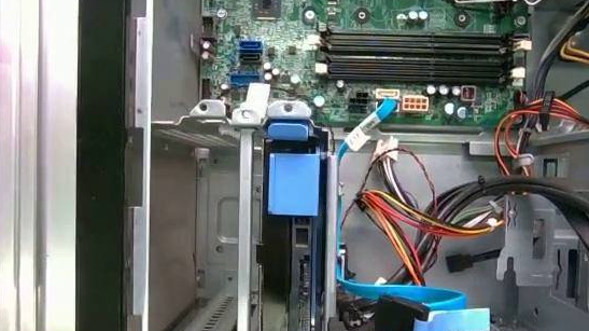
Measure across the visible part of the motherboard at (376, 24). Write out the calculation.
Real size ≈ 24.3 cm
Opposite edges: (203, 23), (528, 26)
Size in pixels = √((528 − 203)² + (26 − 23)²) = 325 px
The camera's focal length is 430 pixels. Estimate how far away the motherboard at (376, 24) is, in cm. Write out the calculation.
Distance from the camera = focal length × real size / size in pixels = 430 × 24.3 / 325 = 32.2 cm
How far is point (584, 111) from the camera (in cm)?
33.0
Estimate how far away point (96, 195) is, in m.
0.166
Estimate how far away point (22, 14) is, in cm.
34.0
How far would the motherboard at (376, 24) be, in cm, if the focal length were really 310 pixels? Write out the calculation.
Distance from the camera = focal length × real size / size in pixels = 310 × 24.3 / 325 = 23.2 cm
